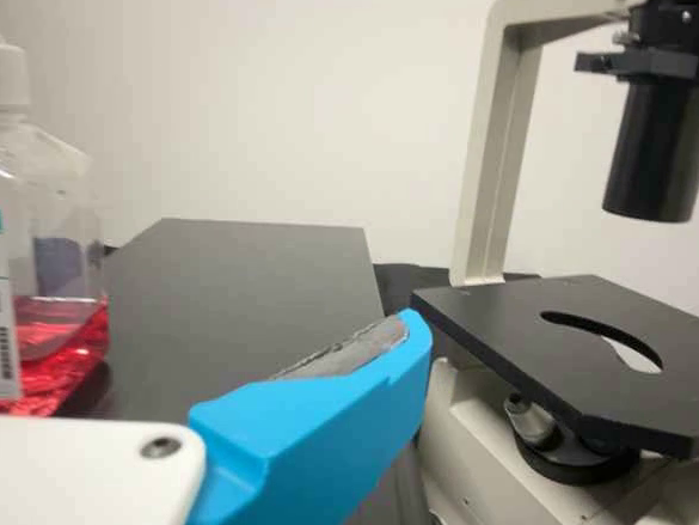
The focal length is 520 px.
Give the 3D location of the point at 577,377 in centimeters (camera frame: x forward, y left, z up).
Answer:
(27.2, -11.8, -5.9)

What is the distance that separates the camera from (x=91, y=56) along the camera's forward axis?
37.60 inches

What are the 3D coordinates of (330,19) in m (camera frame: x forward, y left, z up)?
(0.923, 0.034, 0.430)

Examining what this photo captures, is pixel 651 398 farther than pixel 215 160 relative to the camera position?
No

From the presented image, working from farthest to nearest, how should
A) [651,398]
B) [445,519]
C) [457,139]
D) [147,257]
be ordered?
[457,139], [147,257], [445,519], [651,398]

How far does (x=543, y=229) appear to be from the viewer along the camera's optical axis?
104.4 cm

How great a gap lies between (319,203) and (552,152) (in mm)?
459

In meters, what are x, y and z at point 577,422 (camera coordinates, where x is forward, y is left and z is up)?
(0.241, -0.105, -0.074)

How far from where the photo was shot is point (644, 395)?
10.20 inches

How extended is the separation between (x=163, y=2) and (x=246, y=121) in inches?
9.45

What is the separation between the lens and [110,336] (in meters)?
0.337

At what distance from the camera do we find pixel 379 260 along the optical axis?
3.497ft

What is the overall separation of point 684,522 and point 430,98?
2.715ft

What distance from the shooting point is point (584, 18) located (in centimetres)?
31.3

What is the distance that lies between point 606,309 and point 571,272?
29.49 inches

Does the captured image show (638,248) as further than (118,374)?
Yes

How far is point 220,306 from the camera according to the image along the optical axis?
1.285 ft

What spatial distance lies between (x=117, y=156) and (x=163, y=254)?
1.986ft

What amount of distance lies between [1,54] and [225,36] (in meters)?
0.784

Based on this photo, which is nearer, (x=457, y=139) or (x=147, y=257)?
(x=147, y=257)

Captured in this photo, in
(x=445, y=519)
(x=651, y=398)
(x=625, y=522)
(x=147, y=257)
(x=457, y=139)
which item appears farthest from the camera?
(x=457, y=139)

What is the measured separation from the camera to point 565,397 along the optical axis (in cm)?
25.2

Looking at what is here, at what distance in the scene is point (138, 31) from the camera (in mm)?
939
